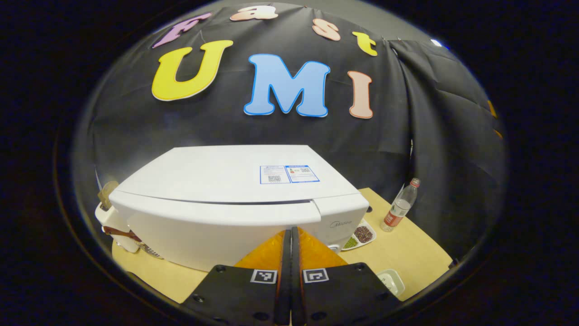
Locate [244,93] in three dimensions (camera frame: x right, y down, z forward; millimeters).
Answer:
(-166, -303, 453)

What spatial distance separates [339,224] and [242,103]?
0.519 m

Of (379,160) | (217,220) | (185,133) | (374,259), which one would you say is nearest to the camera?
(217,220)

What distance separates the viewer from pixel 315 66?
1.565ft

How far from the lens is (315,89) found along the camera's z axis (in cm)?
52.0

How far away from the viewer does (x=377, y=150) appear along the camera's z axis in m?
0.715

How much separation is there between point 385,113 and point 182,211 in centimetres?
94.2

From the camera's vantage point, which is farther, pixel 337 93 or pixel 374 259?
pixel 337 93

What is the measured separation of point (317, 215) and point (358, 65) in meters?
0.846

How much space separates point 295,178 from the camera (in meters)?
0.220

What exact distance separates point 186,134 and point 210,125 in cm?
10.4

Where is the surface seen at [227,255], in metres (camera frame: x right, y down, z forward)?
(-0.089, 0.145, 0.158)

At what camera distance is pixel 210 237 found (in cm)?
13.6

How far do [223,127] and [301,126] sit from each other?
31.1 cm

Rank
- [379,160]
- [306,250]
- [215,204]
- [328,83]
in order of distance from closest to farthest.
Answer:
[306,250] < [215,204] < [328,83] < [379,160]

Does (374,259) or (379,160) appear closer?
(374,259)

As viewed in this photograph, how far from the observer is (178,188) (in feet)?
0.536

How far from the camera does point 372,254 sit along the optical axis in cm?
30.1

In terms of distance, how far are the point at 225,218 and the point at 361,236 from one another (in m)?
0.432

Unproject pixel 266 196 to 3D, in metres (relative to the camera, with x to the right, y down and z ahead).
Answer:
(-0.028, 0.042, 0.171)

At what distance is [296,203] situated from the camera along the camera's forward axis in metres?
0.164

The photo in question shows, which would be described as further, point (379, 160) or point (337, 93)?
point (379, 160)

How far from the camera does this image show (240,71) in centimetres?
41.1
